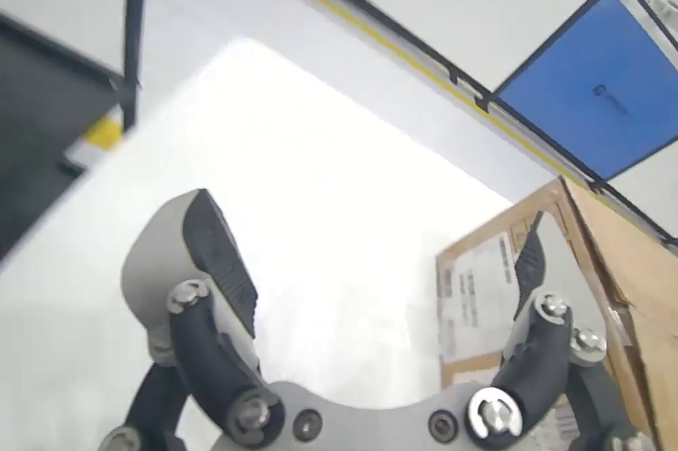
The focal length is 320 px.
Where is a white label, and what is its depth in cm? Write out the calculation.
Position in the image: (480, 294)
Edge pixels: (479, 246), (480, 354)
Span in the image = √((480 - 479)² + (354 - 246)²) = 108 px
Physical span ≈ 9.5 cm
Distance = focal length × physical span / span in the image = 320 × 9.5 / 108 = 28.1 cm
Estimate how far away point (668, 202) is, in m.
2.98
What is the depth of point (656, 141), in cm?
254.4
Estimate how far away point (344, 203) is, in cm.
34.3
